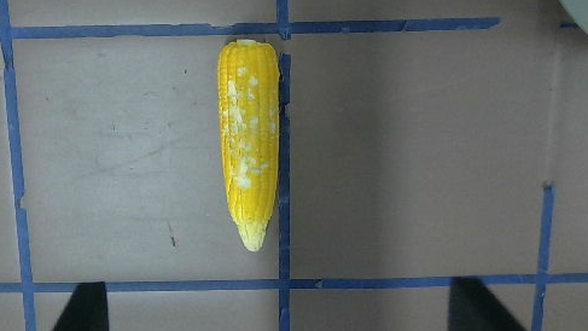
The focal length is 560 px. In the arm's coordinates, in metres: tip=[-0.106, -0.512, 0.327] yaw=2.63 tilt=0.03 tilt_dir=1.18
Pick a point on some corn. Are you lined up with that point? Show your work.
Corn: pixel (246, 71)
Spot straight below the gripper: (247, 116)
Gap right in the picture: about 0.000 m
Gap up in the picture: about 0.035 m
Picture right, in the arm's axes = (cos(yaw), sin(yaw)) = (cos(2.63), sin(2.63)) = (-0.872, 0.490)
Picture up, in the arm's axes = (-sin(yaw), cos(yaw)) = (-0.490, -0.872)
Move = gap right * picture right + gap up * picture up = 0.000 * (-0.872, 0.490) + 0.035 * (-0.490, -0.872) = (-0.017, -0.031) m
Target = tip + move = (-0.106, -0.512) + (-0.017, -0.031) = (-0.123, -0.543) m
Length of the move = sqrt((-0.017)^2 + (-0.031)^2) = 0.035 m
Lined up (within 0.02 m)? 0.035 >= 0.02, so no
